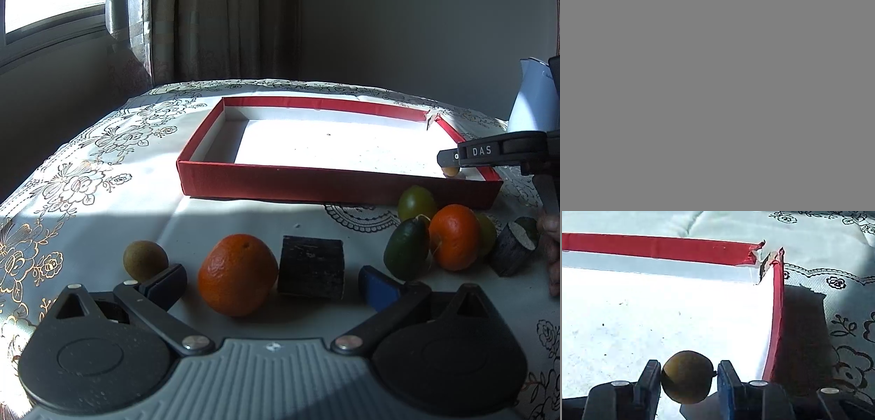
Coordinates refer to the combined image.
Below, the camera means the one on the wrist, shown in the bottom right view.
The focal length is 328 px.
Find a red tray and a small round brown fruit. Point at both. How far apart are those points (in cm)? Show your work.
Red tray: pixel (623, 244), depth ≈ 27.6 cm
Small round brown fruit: pixel (688, 382), depth ≈ 12.7 cm
Gap across the image ≈ 9.5 cm
Depth gap = 27.6 - 12.7 = 14.9 cm
Straight-line distance = sqrt(gap across the image^2 + depth gap^2) = sqrt(9.5^2 + 14.9^2) = 17.7 cm
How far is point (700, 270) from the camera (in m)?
0.265
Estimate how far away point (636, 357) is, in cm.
20.4
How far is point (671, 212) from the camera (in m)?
0.401
